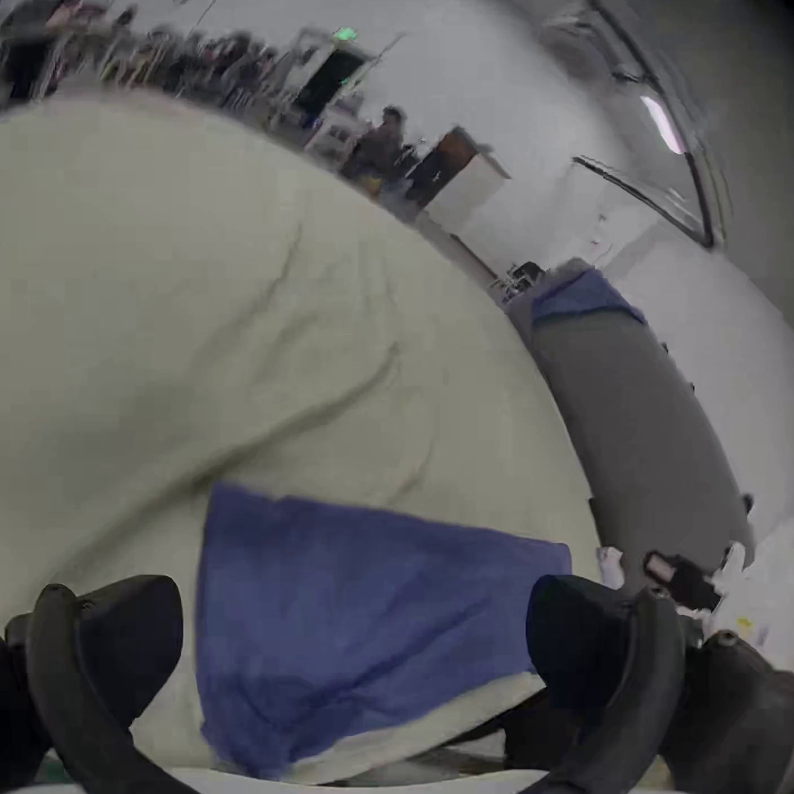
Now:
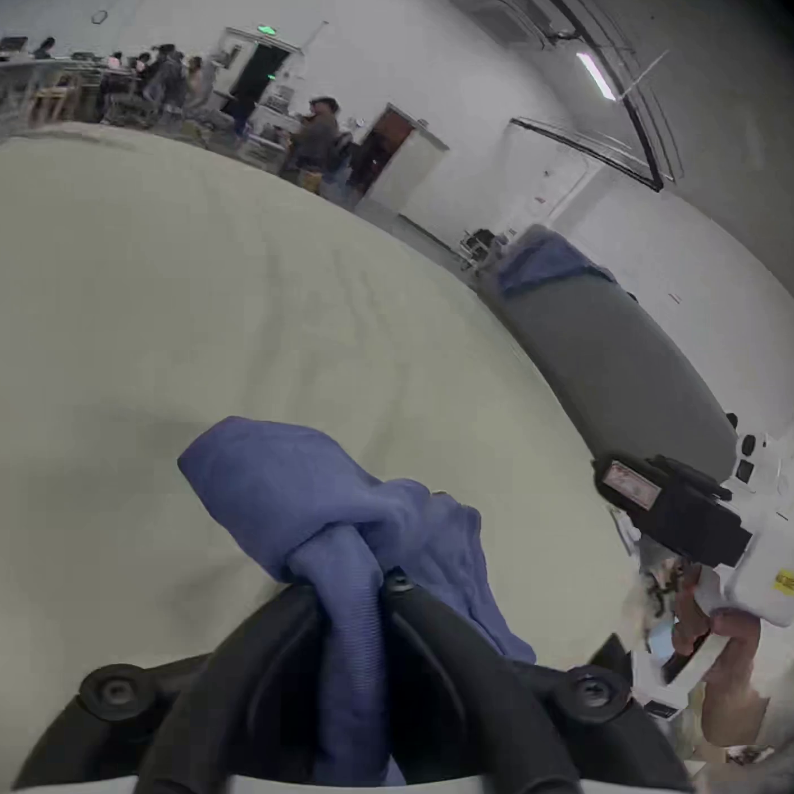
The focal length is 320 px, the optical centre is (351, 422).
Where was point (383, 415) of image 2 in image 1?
[364, 381]
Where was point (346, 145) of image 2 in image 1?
[408, 158]
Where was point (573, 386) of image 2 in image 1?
[586, 421]
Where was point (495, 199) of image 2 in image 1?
[549, 235]
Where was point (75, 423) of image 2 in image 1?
[84, 314]
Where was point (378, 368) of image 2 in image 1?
[373, 343]
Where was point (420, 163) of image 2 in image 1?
[480, 187]
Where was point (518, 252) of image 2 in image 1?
[556, 282]
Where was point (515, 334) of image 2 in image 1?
[538, 362]
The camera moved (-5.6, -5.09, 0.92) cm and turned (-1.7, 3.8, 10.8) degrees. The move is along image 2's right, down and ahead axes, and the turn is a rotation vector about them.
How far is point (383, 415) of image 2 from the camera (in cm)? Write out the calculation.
In image 1: (364, 381)
Lens distortion: small
Corrected for the turn = (364, 381) rotated by (1.7, -3.8, -10.8) degrees = (334, 372)
Parallax in x = 334 - 383 = -49 px
Pixels from centre = 334 - 351 = -17 px
Depth = (focal length · move right - pixels from centre · move ahead) / parallax = (320 · (-5.6) - (-17) · 0.92) / (-49) = (-1792 - (-15.64)) / (-49) = -1776.36 / (-49) = 36.3 cm
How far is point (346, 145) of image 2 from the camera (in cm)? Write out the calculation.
In image 1: (408, 158)
Lens distortion: too large to triangulate
Estimated depth ≈ 306.6 cm
